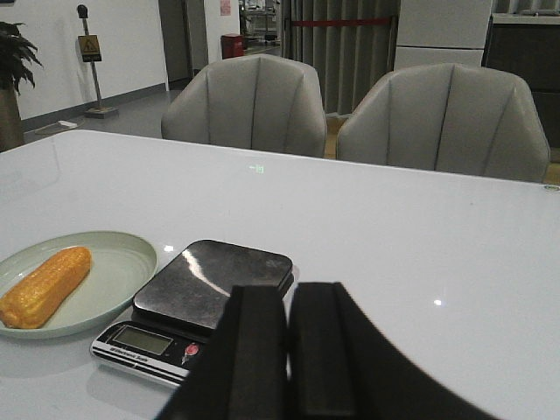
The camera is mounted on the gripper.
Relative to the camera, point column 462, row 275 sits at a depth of 54cm.
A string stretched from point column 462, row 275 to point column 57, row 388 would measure 46cm.
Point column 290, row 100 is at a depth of 120cm.
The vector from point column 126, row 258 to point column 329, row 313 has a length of 51cm.
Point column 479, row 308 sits 48cm from the camera.
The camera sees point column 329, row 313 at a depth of 10cm.
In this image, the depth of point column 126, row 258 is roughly 56cm.
